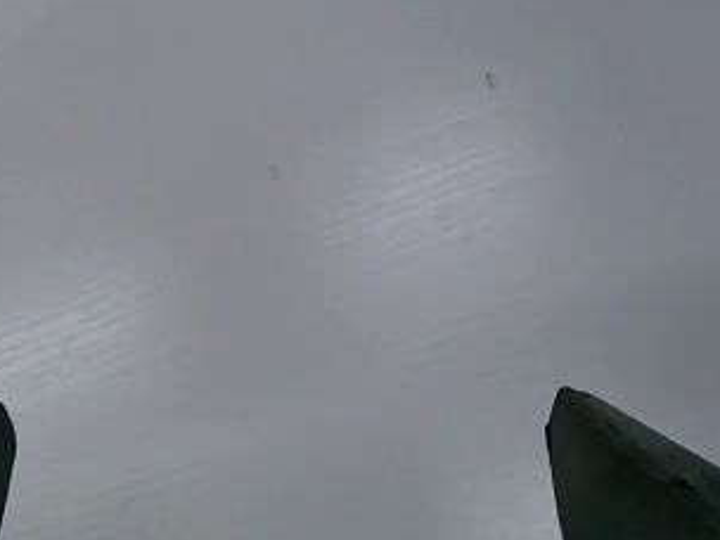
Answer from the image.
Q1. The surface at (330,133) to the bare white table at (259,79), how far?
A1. The actual distance between the surface at (330,133) and the bare white table at (259,79) is close to 3.6 centimeters.

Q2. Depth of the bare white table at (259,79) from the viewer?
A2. In this image, the depth of the bare white table at (259,79) is roughly 37.3 centimeters.

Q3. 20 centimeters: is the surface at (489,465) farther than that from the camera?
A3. yes

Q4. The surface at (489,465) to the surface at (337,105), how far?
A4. The distance of the surface at (489,465) from the surface at (337,105) is about 15.3 centimeters.

